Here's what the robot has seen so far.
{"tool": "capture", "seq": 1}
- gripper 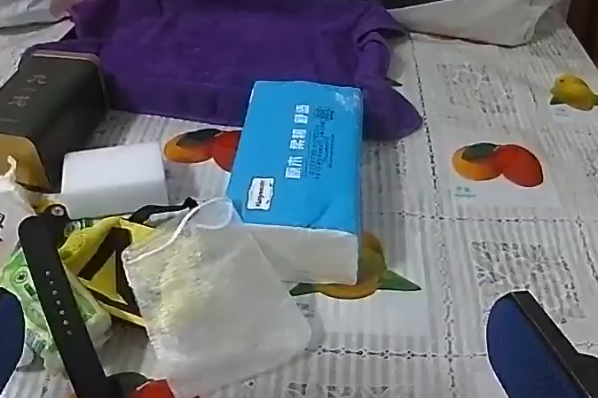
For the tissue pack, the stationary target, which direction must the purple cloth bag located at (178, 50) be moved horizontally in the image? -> right
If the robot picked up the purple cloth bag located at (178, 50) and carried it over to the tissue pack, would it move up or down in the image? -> down
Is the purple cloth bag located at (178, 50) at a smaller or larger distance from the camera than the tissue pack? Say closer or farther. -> farther
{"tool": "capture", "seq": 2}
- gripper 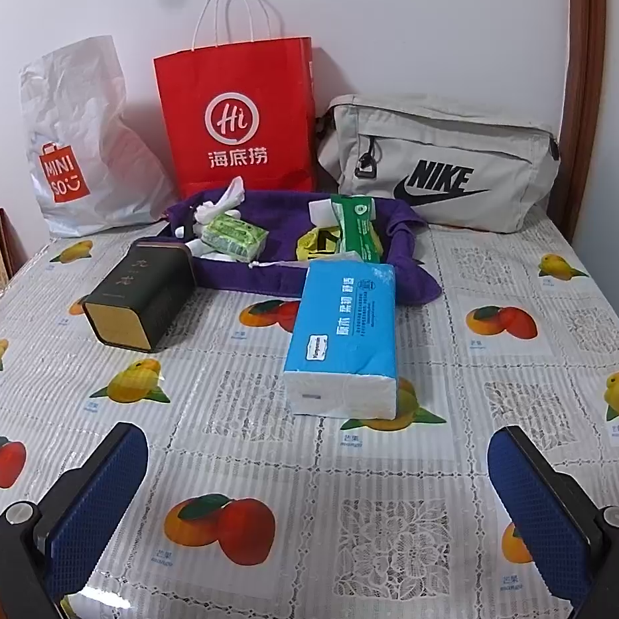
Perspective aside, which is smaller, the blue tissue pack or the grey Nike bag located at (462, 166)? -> blue tissue pack
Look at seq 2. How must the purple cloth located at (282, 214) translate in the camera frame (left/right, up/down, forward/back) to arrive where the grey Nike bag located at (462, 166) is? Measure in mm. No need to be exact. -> 263 right, then 57 up, then 86 back
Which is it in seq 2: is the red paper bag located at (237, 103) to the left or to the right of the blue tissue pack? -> left
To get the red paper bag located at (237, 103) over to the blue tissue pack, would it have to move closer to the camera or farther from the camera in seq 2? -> closer
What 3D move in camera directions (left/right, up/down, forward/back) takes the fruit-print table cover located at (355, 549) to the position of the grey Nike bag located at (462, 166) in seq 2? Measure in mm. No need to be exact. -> 181 right, then 371 up, then 289 forward
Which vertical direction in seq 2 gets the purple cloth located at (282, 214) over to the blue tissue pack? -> down
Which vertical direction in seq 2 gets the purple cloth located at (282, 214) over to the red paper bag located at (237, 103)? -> up
